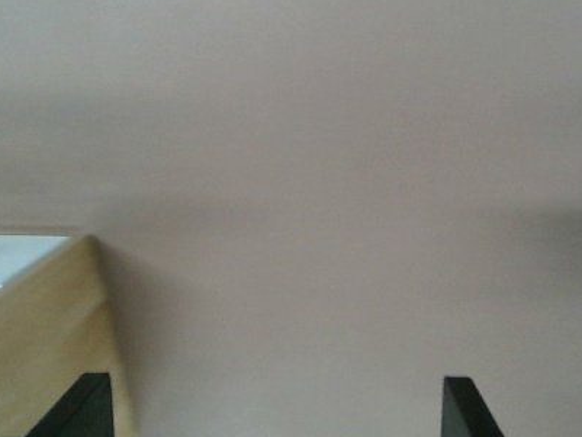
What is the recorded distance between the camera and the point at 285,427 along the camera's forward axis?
0.605m

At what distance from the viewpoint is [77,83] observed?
20.12 inches

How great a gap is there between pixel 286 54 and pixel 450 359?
1.028 feet

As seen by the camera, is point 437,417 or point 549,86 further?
point 437,417

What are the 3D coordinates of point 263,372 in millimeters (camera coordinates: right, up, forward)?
(-27, -156, 584)

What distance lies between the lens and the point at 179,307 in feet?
1.901

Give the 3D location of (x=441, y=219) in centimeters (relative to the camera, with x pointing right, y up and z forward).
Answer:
(12.8, -0.1, 47.2)

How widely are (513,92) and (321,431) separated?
15.33 inches

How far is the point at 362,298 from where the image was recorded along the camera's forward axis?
0.521m

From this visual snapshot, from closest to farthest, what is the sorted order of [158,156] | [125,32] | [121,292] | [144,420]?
[125,32], [158,156], [121,292], [144,420]

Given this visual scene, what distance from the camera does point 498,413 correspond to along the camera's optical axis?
53.2 cm

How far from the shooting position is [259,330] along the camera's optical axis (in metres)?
0.565

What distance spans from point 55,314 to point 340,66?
33.6 cm

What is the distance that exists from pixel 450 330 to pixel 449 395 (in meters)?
0.386

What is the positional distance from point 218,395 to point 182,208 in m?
0.214

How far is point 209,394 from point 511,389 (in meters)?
0.307

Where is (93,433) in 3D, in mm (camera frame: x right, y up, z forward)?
(-48, -53, 143)

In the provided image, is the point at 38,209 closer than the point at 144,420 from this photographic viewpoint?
Yes

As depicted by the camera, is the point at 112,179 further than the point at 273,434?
No

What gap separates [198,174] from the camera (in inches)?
20.28

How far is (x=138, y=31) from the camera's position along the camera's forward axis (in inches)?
18.77

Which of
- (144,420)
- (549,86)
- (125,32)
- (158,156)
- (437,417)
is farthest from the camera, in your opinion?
(144,420)

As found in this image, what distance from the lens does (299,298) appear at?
1.766 ft
